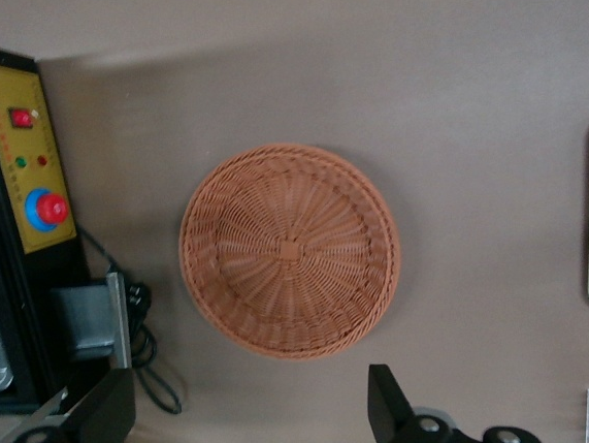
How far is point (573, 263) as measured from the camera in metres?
0.518

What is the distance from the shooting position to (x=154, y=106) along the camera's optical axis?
1.865 ft

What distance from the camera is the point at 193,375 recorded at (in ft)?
2.120

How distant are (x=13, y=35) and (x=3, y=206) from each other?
25.9cm

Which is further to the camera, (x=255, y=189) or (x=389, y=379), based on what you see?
(x=255, y=189)

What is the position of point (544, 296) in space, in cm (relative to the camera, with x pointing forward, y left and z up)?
(53.2, -34.4, -10.4)

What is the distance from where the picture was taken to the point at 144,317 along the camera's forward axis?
62.3 cm

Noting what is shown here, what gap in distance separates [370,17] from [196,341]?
1.726 feet

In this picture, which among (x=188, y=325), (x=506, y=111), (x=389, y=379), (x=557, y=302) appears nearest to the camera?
(x=389, y=379)

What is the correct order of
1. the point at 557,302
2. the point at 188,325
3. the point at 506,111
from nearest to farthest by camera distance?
1. the point at 506,111
2. the point at 557,302
3. the point at 188,325

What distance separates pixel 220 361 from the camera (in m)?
0.633

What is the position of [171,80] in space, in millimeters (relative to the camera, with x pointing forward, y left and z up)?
(557, 167, 192)

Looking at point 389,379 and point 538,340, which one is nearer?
point 389,379

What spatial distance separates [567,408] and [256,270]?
49.6cm

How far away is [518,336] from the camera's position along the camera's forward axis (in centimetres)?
54.8

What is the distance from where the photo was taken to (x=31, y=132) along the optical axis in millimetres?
545

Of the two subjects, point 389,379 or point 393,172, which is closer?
point 389,379

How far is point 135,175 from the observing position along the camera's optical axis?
592 millimetres

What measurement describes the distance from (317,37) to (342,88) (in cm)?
7.1

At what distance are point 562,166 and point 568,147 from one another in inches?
0.98

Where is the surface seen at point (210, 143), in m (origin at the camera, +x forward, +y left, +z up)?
(0.565, 0.116, 0.109)

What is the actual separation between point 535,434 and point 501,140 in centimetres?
43.7

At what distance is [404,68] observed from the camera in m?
0.506
